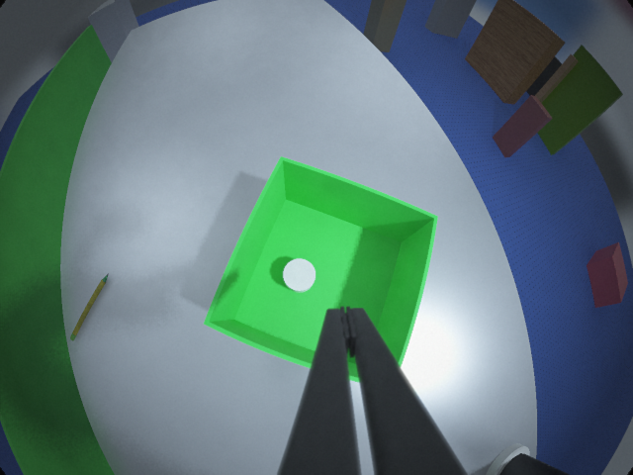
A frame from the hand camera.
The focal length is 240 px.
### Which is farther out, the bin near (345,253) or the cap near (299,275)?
The bin.

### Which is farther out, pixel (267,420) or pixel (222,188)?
Pixel (222,188).

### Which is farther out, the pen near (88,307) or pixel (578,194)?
Pixel (578,194).

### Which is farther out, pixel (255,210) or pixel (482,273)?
Pixel (482,273).

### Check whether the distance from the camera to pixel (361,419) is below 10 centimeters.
No.

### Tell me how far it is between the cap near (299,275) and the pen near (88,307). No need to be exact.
28 centimeters.

